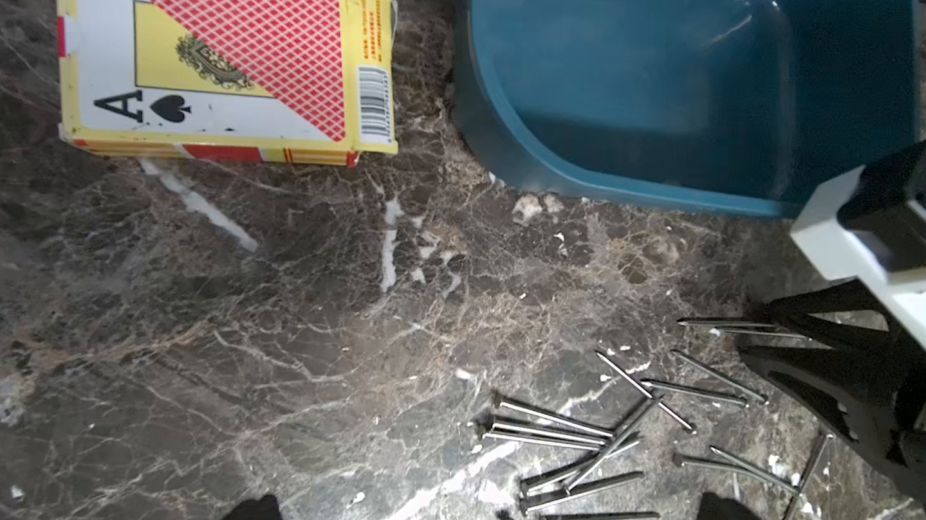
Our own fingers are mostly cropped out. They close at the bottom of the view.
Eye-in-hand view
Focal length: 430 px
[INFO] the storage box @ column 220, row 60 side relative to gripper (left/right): left
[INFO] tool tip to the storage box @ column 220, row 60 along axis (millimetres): 110
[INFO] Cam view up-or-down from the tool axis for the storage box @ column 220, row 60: up
